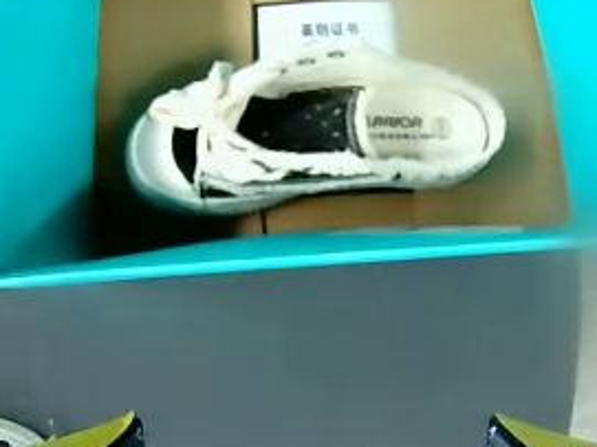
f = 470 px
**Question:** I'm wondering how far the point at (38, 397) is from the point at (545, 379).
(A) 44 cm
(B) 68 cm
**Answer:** A

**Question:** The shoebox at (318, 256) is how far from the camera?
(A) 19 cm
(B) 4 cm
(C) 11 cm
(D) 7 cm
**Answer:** A

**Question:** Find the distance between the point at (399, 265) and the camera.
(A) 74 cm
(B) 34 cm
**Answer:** B

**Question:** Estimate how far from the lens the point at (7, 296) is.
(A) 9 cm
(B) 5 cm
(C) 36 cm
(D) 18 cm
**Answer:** C

